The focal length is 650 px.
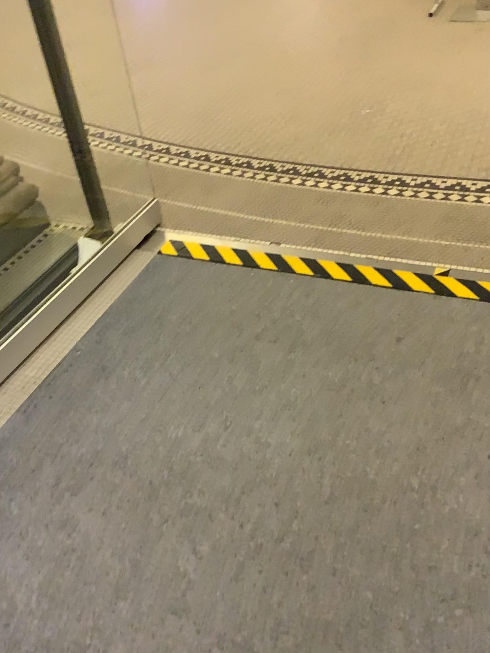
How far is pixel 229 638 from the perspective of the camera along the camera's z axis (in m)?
1.39

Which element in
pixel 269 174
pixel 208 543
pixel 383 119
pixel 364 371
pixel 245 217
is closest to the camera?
pixel 208 543

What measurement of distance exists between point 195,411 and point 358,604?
0.72 meters

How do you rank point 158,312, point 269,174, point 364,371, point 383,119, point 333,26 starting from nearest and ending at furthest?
point 364,371
point 158,312
point 269,174
point 383,119
point 333,26

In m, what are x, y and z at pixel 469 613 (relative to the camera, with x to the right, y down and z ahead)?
(0.47, 0.60, 1.37)

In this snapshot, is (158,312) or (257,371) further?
(158,312)

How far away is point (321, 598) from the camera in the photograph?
1427 mm

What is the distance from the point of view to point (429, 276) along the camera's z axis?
2.29 m

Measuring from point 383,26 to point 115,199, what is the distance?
9.46ft

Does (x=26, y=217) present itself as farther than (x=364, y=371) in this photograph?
Yes

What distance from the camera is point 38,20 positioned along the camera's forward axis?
7.60 ft

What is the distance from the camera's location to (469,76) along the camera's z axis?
3.72 meters

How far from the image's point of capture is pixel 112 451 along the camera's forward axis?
182cm

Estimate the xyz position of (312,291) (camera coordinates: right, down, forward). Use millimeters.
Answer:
(240, -125, 2306)

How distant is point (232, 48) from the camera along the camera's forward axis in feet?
15.6

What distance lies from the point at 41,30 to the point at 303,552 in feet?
6.51

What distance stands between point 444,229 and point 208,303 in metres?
0.97

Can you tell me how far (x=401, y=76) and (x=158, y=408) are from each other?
9.37 feet

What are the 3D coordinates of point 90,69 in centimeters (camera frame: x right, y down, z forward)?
(-111, -185, 464)

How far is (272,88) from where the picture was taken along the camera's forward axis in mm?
3924

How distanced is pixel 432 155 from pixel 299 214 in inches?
29.6

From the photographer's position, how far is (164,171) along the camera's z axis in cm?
317
